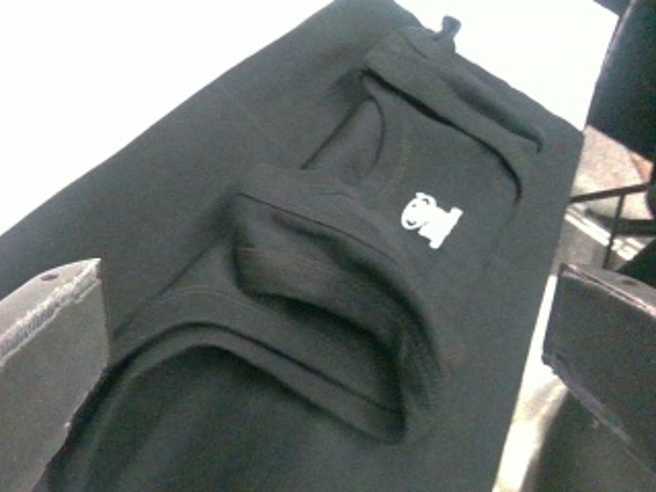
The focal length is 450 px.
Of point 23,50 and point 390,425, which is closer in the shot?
point 390,425

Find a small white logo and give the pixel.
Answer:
[433,218]

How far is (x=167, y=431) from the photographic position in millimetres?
153

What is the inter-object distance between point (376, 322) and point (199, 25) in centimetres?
21.5

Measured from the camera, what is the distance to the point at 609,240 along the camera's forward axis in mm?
1373

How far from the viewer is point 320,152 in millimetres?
234

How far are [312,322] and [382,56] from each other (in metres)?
0.156

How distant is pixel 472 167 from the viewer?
0.818 feet

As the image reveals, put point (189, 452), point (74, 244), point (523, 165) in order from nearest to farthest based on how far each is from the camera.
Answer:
1. point (189, 452)
2. point (74, 244)
3. point (523, 165)

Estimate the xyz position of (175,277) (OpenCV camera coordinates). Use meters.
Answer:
(-0.064, 0.013, 0.180)

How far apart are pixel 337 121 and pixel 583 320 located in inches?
7.94

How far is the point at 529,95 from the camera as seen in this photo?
0.351 metres

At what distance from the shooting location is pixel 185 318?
144mm

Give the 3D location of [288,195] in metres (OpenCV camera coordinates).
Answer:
(-0.016, -0.020, 0.173)

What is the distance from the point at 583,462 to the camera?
0.232 meters

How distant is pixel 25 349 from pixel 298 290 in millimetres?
111

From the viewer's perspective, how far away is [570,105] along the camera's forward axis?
0.364 m

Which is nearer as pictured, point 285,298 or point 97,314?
point 97,314
